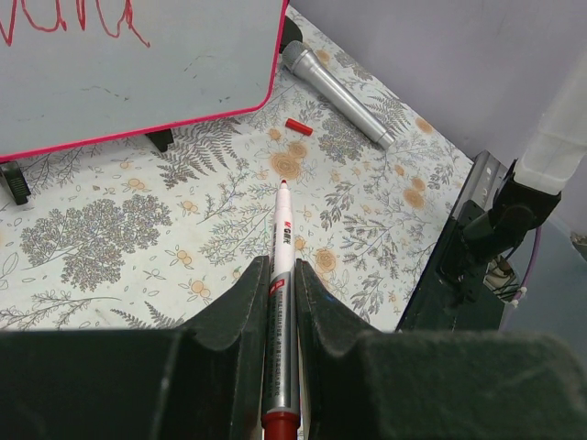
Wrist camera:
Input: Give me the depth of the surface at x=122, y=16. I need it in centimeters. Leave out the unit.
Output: 29.0
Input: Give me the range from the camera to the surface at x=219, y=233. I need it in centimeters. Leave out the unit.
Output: 39.0
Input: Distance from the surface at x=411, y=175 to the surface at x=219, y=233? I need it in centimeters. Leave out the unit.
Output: 36.2
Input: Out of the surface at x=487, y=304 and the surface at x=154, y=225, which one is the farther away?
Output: surface at x=487, y=304
